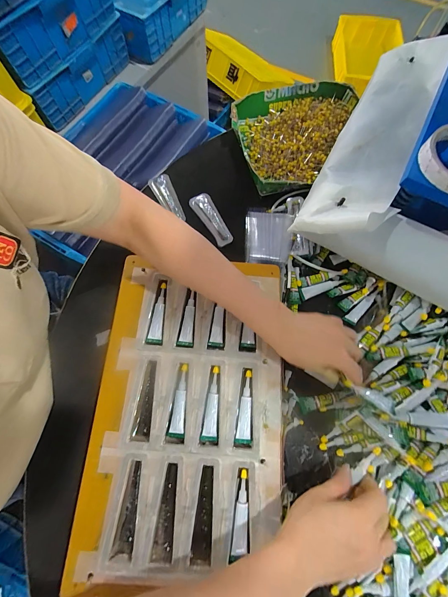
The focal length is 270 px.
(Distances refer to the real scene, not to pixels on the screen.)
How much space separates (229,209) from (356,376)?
0.313 m

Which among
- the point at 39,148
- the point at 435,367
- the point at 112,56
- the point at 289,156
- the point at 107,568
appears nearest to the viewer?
the point at 39,148

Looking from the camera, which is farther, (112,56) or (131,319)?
(112,56)

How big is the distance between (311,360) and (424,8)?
5.059 feet

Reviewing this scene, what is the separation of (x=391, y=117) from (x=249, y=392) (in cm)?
45.5

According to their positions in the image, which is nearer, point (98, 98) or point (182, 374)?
point (182, 374)

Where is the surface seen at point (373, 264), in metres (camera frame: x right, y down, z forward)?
(0.213, -0.050, 0.380)

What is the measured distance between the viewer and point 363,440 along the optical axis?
35.6 cm

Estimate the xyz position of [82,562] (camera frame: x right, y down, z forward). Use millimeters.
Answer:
(-149, 276, 300)

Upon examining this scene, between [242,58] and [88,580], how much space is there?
1678 mm

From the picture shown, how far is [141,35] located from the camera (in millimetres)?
732

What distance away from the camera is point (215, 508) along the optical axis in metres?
0.317

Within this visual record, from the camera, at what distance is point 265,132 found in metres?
0.475

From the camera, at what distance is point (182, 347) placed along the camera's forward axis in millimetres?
359

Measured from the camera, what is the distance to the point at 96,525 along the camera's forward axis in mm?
307

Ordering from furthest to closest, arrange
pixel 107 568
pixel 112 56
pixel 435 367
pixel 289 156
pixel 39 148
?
1. pixel 112 56
2. pixel 289 156
3. pixel 435 367
4. pixel 107 568
5. pixel 39 148

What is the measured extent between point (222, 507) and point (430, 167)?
447 mm

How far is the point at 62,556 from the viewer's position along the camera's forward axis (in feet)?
1.069

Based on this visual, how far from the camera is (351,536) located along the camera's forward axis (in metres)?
0.259

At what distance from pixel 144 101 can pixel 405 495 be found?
960 millimetres

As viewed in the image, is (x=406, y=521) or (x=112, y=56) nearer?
(x=406, y=521)

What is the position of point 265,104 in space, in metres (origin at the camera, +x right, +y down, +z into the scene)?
(0.078, -0.372, 0.483)

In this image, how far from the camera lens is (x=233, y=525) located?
0.311 meters
